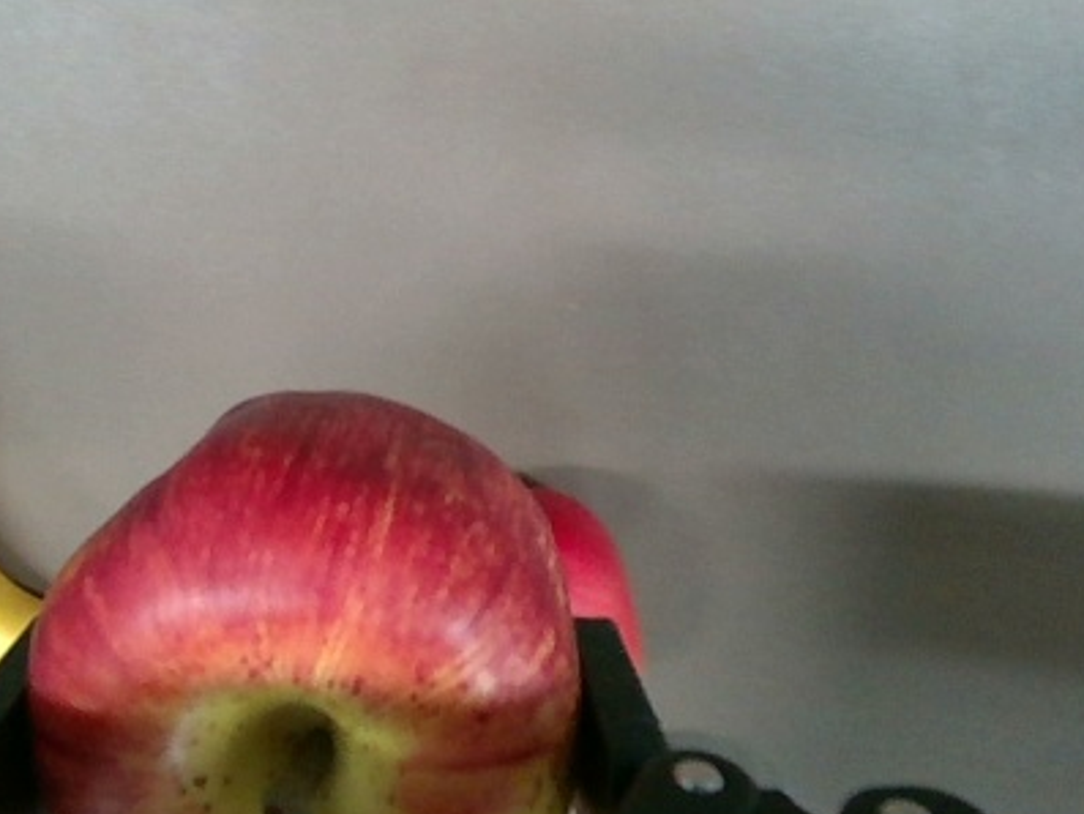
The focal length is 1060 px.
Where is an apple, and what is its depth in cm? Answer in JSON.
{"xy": [304, 670], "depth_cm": 11.4}
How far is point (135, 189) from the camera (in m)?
0.336
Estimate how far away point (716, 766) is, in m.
0.111
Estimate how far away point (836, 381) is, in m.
0.342
